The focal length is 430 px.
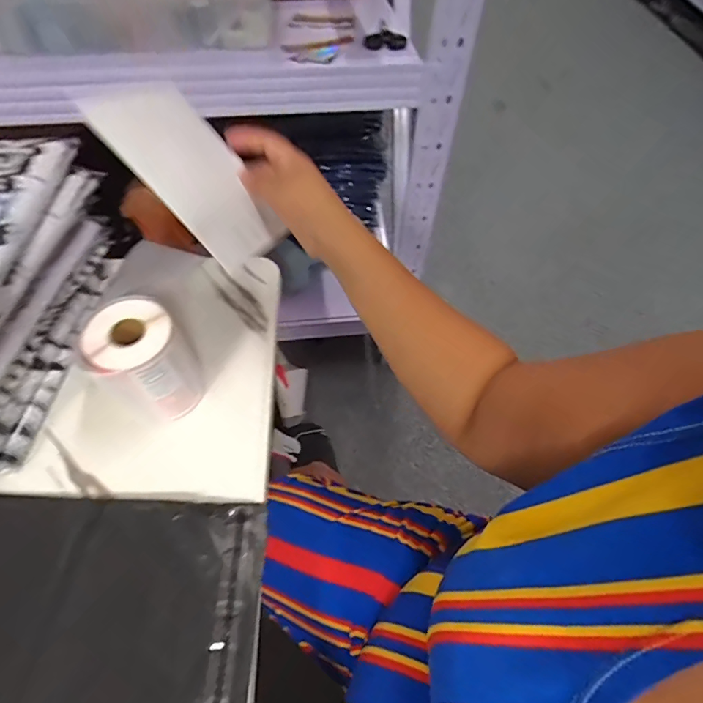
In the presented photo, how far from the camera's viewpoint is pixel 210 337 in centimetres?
46.4

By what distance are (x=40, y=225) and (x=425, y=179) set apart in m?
0.463

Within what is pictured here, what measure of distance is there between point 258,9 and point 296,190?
0.303 metres

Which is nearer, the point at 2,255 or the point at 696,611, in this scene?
the point at 696,611

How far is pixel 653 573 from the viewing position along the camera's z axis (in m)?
0.169

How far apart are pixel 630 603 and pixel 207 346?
0.410 metres

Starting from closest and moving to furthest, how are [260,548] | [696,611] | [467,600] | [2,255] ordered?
[696,611] < [467,600] < [2,255] < [260,548]

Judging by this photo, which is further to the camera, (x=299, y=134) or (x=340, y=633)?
(x=299, y=134)

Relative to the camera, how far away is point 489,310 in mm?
1123

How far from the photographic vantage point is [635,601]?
0.171 m

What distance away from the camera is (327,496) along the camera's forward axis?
18.98 inches

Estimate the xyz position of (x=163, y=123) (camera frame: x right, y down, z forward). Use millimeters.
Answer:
(-141, -171, 320)

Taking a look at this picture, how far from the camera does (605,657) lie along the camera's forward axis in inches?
6.80

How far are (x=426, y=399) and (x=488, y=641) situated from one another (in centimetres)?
18.8

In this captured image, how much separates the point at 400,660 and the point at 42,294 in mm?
412

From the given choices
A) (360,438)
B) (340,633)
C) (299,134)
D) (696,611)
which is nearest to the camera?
(696,611)

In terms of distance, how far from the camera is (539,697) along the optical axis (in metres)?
0.187

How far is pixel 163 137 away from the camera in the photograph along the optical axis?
0.313 meters

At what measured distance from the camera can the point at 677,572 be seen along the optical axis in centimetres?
16.3

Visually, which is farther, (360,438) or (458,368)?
(360,438)

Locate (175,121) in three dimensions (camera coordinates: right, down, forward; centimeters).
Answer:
(-13.6, -17.7, 33.0)

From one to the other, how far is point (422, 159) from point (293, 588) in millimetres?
542

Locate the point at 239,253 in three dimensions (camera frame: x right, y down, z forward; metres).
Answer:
(-0.090, -0.079, 0.341)
